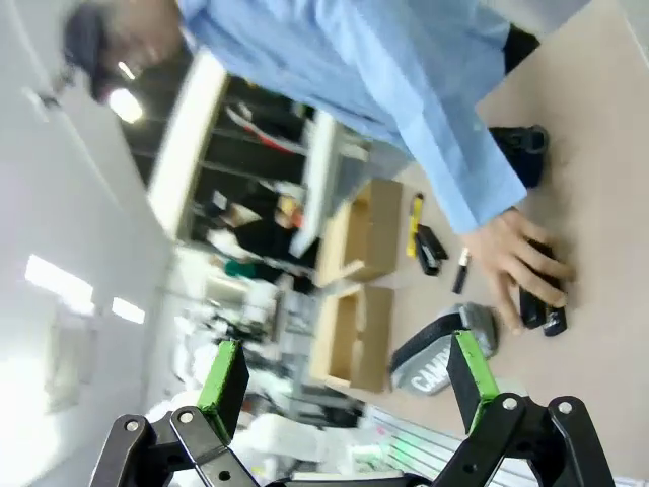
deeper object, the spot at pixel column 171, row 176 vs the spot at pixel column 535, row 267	spot at pixel column 171, row 176
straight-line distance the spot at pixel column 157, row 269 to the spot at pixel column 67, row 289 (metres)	2.53
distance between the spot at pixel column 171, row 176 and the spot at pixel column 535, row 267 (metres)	5.01
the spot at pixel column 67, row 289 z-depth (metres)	2.40
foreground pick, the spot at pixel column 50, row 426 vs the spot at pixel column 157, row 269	spot at pixel column 50, row 426
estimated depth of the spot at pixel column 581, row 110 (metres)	0.37
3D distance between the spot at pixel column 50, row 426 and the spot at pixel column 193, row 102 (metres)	3.91
